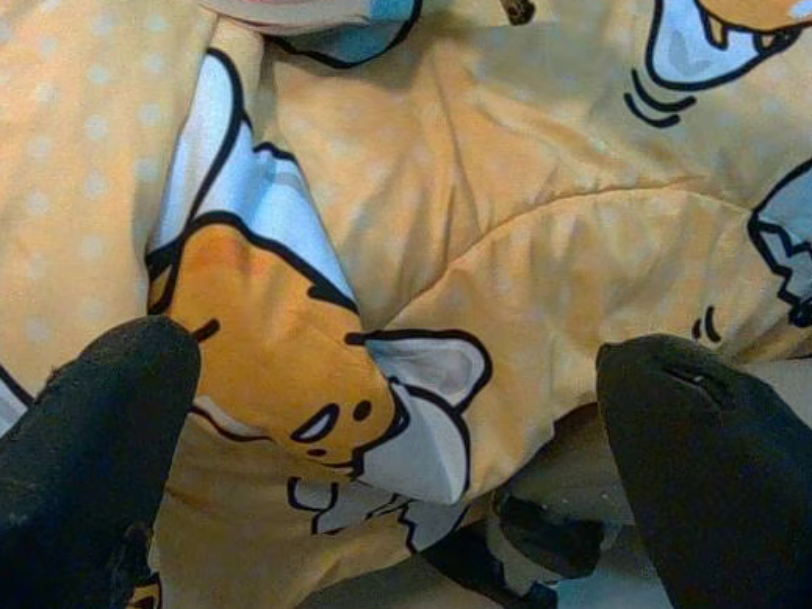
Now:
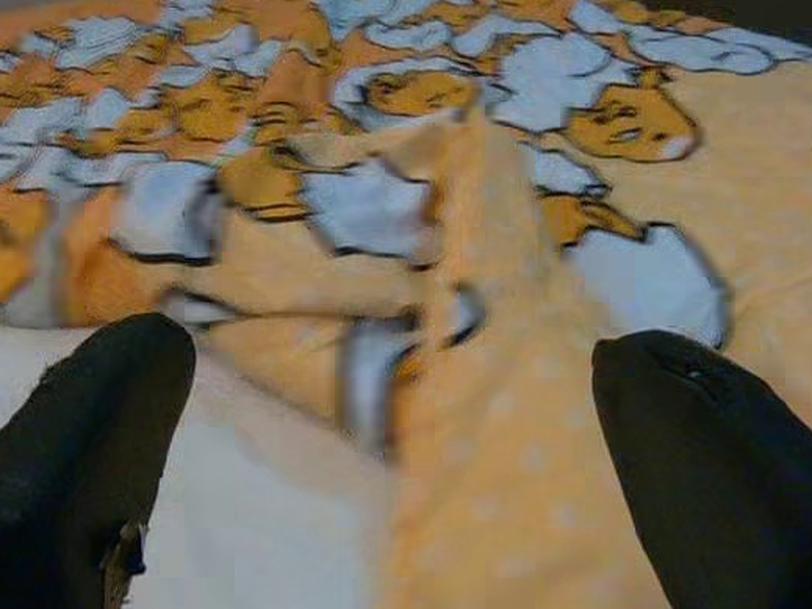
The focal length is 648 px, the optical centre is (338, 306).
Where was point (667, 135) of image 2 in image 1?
out of view
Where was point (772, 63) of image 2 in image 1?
out of view
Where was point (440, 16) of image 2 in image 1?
out of view
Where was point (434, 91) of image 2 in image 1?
out of view
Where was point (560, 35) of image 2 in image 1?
out of view
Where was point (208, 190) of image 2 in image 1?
out of view
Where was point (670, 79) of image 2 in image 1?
out of view
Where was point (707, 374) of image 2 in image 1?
on the gripper
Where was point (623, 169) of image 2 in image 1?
out of view
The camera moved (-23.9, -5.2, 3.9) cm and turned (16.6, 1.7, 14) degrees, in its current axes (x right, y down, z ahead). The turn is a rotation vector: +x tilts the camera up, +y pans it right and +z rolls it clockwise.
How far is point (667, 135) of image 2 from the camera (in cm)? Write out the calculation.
Match in image 1: out of view, so can't triangulate
Depth by eye: about 53.9 cm
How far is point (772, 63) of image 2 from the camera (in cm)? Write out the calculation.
Match in image 1: out of view, so can't triangulate
Depth by eye: about 60.8 cm
